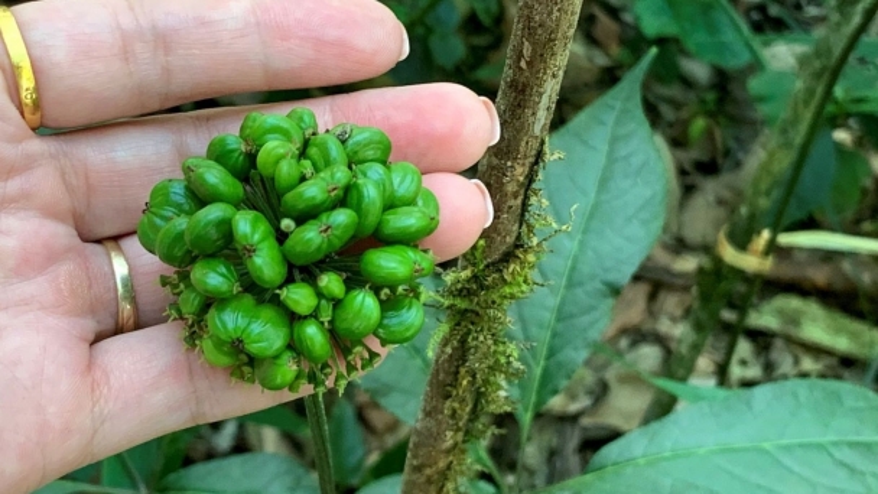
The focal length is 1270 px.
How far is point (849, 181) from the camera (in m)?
0.41
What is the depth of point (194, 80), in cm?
28.0
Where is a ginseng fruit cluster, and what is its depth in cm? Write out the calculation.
Pixel: (293, 250)
Endpoints: (149, 250), (426, 250)
Size in pixels = 426 - 149 = 277 px
Real size: about 4.9 cm
Depth = focal length * real size / size in pixels = 1270 * 4.9 / 277 = 22.5 cm
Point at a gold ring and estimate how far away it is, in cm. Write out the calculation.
Pixel: (123, 288)
Endpoints: (114, 240), (130, 330)
Size in pixels = sqrt((130 - 114)^2 + (330 - 240)^2) = 91 px
Real size: about 2.0 cm
Depth = focal length * real size / size in pixels = 1270 * 2.0 / 91 = 27.9 cm
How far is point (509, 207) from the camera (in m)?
0.23
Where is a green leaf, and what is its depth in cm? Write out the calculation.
Pixel: (594, 236)
Endpoints: (524, 435), (652, 51)
Size in pixels = sqrt((652 - 524)^2 + (435 - 51)^2) = 405 px
Real size: about 9.1 cm
Depth = focal length * real size / size in pixels = 1270 * 9.1 / 405 = 28.5 cm
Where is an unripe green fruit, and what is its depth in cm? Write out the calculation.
Pixel: (259, 249)
Endpoints: (241, 211), (276, 286)
Size in pixels = sqrt((276 - 241)^2 + (286 - 211)^2) = 83 px
Real size: about 1.4 cm
Depth = focal length * real size / size in pixels = 1270 * 1.4 / 83 = 21.4 cm
